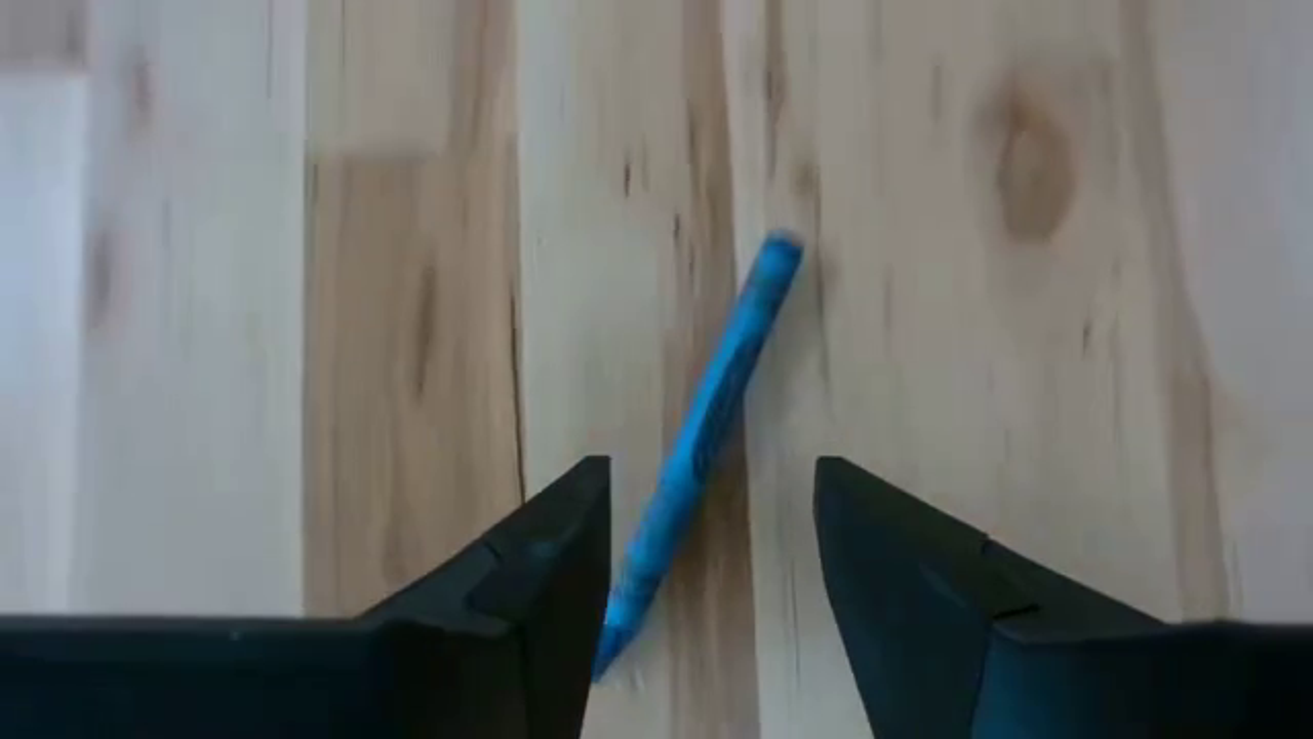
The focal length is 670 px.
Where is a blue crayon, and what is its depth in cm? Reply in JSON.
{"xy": [700, 440], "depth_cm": 12.9}
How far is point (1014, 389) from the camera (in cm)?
13.7
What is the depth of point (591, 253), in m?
0.136
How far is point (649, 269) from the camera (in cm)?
13.6
